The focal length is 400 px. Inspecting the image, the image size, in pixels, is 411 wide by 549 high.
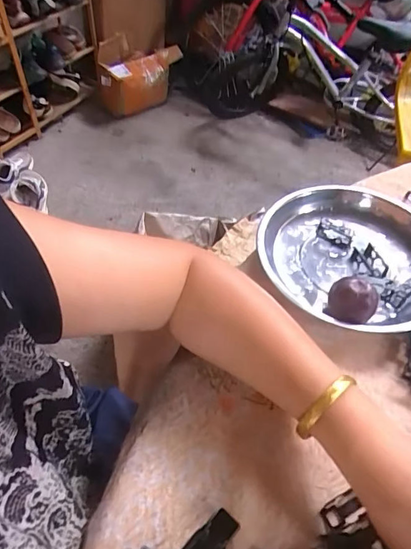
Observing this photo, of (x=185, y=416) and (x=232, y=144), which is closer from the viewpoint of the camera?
(x=185, y=416)

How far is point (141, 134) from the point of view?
171.8 centimetres

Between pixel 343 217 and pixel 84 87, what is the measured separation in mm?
1652

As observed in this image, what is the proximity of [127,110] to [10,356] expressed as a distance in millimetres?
1772

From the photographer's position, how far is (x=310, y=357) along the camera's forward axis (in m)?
0.301

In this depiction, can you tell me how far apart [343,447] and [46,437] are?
0.667ft

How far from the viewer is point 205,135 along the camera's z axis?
1895mm

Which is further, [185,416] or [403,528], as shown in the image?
[185,416]

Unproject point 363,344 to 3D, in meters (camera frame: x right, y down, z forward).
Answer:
(0.144, 0.064, 0.378)

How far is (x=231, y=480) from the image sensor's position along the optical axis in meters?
0.304

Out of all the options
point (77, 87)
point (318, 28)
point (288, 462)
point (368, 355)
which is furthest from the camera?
point (77, 87)

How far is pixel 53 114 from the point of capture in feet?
5.536

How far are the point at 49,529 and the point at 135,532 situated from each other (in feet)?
0.192

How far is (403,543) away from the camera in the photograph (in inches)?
9.04

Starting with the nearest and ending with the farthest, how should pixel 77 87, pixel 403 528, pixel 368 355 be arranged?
pixel 403 528 < pixel 368 355 < pixel 77 87

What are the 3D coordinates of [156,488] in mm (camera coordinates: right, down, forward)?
(-37, 159, 301)

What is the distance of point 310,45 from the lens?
5.407 ft

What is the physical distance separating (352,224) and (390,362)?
0.542 feet

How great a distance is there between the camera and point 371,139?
197.8 cm

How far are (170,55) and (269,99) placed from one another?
552mm

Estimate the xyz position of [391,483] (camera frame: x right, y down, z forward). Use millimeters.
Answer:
(105, 118, 237)

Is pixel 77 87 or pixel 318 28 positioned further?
pixel 77 87

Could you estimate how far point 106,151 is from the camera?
167.7 cm
